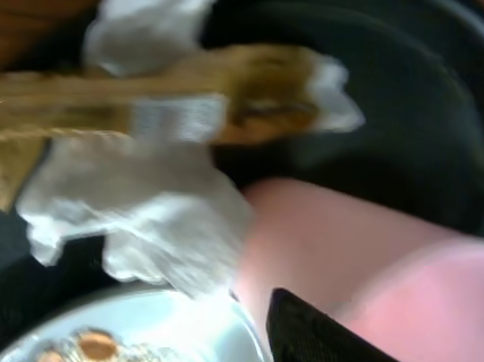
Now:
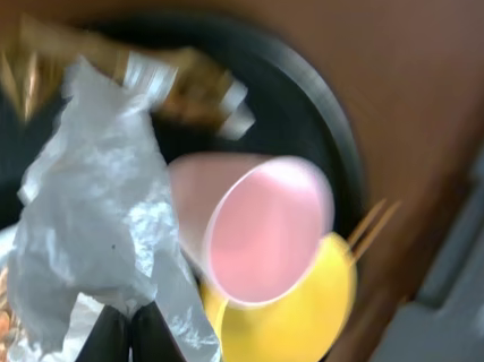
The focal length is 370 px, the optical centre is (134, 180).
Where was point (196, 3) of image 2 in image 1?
out of view
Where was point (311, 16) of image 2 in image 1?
out of view
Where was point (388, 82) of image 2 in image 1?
out of view
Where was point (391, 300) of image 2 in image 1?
out of view
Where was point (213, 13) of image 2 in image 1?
out of view
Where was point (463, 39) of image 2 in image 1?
out of view
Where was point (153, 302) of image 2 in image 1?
on the gripper
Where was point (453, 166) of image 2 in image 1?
out of view
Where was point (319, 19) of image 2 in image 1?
out of view
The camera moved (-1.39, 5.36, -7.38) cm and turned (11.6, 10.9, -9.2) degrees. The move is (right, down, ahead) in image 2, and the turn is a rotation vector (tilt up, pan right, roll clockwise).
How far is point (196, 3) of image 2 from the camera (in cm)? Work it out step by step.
Same point in image 1: out of view, so can't triangulate
Depth ~ 23.8 cm
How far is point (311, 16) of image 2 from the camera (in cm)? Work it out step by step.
Same point in image 1: out of view, so can't triangulate
Depth ~ 27.5 cm
